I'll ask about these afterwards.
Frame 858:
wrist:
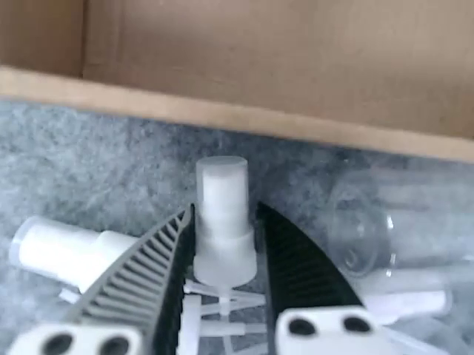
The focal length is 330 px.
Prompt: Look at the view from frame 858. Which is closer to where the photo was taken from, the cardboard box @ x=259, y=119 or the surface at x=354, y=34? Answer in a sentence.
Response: Of the cardboard box @ x=259, y=119 and the surface at x=354, y=34, the lower depth value goes to the cardboard box @ x=259, y=119.

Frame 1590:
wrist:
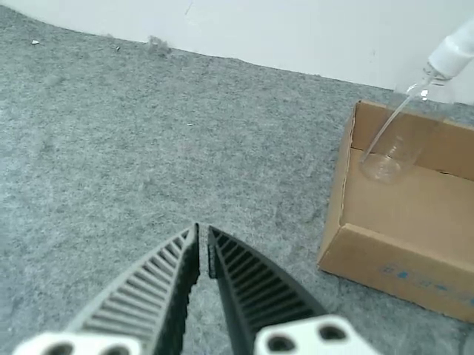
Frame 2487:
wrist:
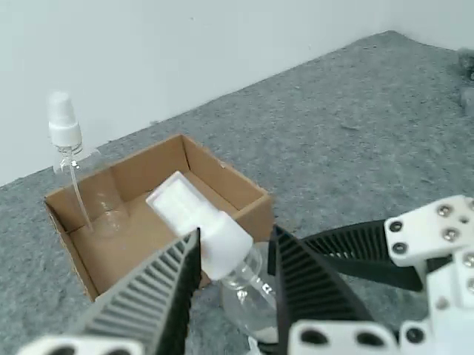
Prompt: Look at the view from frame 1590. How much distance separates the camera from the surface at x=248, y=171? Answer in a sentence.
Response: In camera coordinates, the surface at x=248, y=171 has a depth of 31.0 cm.

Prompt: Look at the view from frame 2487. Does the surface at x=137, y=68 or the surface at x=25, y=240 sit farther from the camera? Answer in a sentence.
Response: Between the surface at x=137, y=68 and the surface at x=25, y=240, the more distant from the lens is the surface at x=137, y=68.

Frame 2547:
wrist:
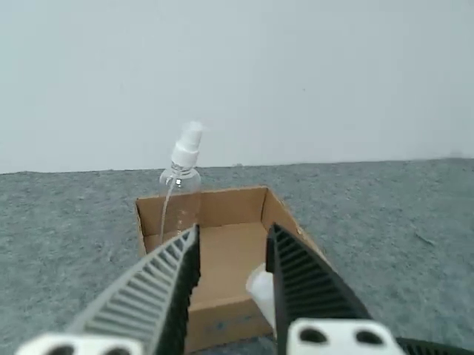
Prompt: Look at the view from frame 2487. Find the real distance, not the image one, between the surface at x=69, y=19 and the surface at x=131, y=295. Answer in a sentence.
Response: The segment joining the surface at x=69, y=19 and the surface at x=131, y=295 has a length of 44.1 cm.

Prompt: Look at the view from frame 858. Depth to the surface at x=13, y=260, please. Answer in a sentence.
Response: The distance between the camera and the surface at x=13, y=260 comes out to 12.0 cm.

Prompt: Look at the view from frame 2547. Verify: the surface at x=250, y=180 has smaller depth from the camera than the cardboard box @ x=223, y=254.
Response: No

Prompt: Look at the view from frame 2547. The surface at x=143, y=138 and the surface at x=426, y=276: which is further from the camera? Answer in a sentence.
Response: Comparing the surface at x=143, y=138 with the surface at x=426, y=276, the object at greater depth is the surface at x=143, y=138.

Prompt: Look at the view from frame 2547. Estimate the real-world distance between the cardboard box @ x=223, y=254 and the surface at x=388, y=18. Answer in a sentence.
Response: Taking depth into account, the cardboard box @ x=223, y=254 and the surface at x=388, y=18 are 43.3 cm apart.

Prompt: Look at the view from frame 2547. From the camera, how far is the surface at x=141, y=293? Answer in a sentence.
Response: The surface at x=141, y=293 is at a depth of 9.1 cm.

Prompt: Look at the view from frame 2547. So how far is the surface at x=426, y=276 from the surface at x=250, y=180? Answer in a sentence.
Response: The segment joining the surface at x=426, y=276 and the surface at x=250, y=180 has a length of 27.5 cm.

